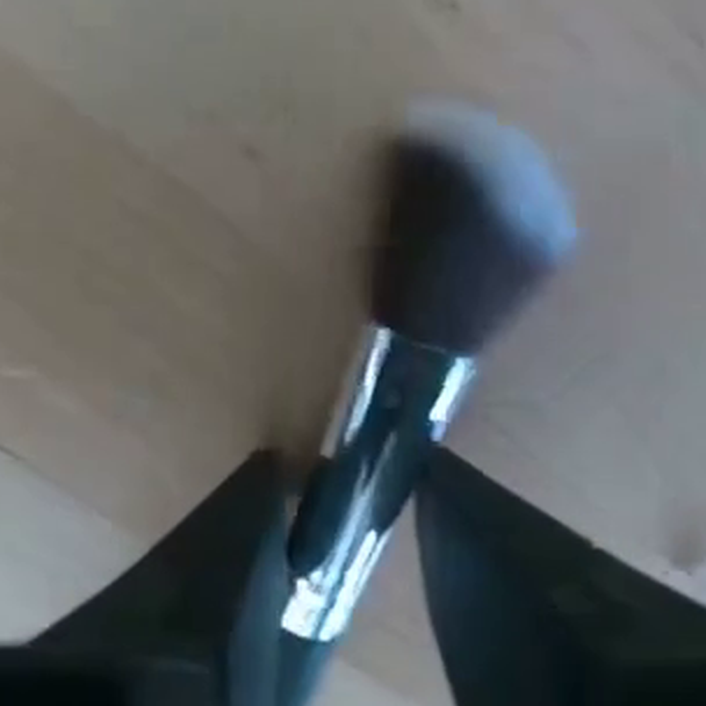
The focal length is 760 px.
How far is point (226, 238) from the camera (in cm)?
10.8
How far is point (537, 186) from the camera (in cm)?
10.3
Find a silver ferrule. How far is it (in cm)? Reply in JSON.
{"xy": [402, 393], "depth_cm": 10.1}
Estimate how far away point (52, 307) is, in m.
0.112
